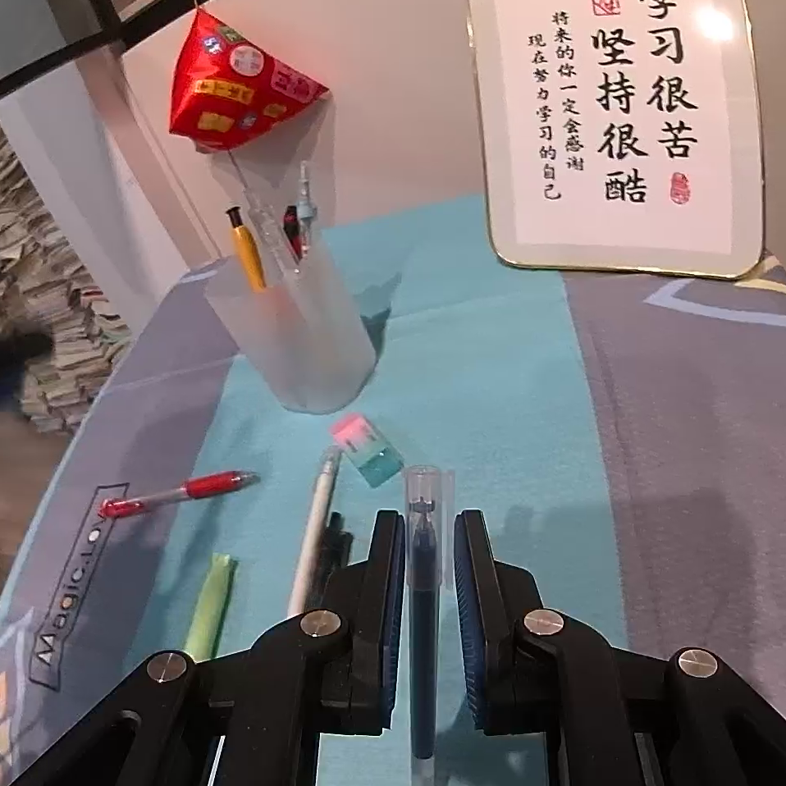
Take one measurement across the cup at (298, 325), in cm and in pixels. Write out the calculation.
Physical size ≈ 7.1 cm
Endpoints: (243, 354), (352, 298)
Apparent size = sqrt((352 - 243)^2 + (354 - 298)^2) = 123 px
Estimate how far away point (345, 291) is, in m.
0.290
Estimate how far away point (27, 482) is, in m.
1.329
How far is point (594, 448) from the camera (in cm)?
23.4
